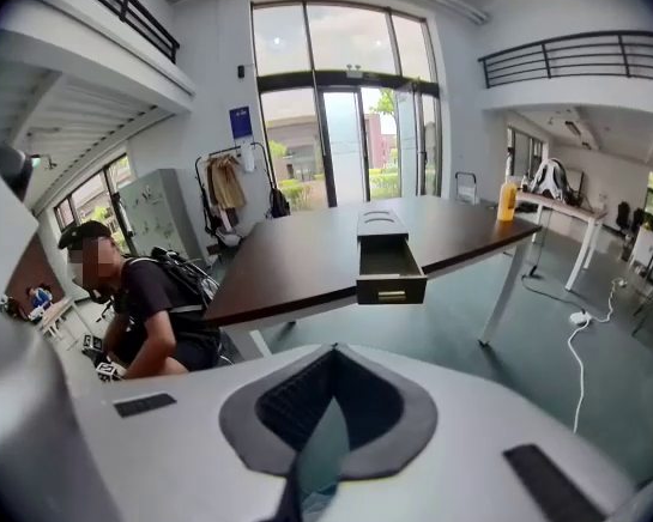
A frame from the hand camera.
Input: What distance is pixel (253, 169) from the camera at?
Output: 2.40 metres
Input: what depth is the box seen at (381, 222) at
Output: 0.47 metres
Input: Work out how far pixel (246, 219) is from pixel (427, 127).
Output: 3.96 metres
